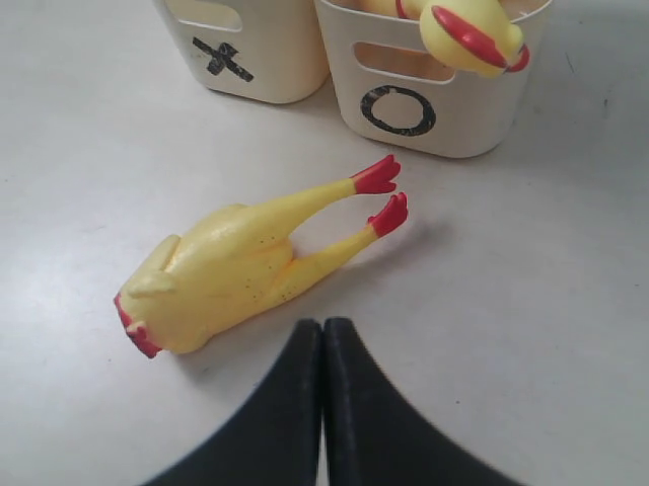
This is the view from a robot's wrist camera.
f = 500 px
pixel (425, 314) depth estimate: 37cm
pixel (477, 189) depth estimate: 42cm
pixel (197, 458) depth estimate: 7cm
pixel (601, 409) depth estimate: 32cm
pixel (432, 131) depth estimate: 41cm
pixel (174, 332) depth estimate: 34cm
